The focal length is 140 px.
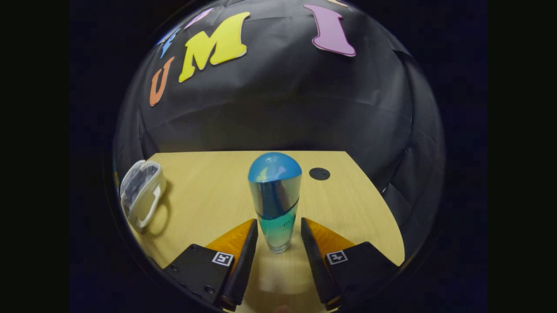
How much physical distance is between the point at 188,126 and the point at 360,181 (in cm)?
73.4

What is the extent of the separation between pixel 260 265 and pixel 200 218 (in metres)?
0.169

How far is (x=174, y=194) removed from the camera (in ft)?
1.057

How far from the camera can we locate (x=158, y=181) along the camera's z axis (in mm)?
265

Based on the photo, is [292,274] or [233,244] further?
[292,274]

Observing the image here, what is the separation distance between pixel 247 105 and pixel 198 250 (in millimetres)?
530

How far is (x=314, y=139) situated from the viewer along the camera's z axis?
1.847 feet

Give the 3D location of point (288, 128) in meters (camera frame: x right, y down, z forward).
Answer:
(0.051, -0.185, 0.535)

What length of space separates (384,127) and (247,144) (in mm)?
647

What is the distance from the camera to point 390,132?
20.18 inches

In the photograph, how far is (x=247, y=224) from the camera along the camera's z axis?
0.134 metres

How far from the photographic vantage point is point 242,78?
40.2 centimetres

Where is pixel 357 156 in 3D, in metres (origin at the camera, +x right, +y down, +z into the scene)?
(0.393, -0.071, 0.603)

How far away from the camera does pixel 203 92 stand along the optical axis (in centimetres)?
45.1

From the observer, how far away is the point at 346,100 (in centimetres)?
45.1

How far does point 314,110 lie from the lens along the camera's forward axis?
0.488 m

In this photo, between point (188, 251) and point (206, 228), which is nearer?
point (188, 251)

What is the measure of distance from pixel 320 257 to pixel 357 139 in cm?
62.2

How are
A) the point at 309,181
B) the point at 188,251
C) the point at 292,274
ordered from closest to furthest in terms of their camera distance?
1. the point at 188,251
2. the point at 292,274
3. the point at 309,181

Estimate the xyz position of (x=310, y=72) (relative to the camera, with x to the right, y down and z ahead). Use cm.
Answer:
(12.4, -39.5, 38.8)

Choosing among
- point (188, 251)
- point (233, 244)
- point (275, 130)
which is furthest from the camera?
point (275, 130)

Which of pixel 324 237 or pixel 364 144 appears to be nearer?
pixel 324 237

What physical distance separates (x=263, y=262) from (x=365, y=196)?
0.939 feet
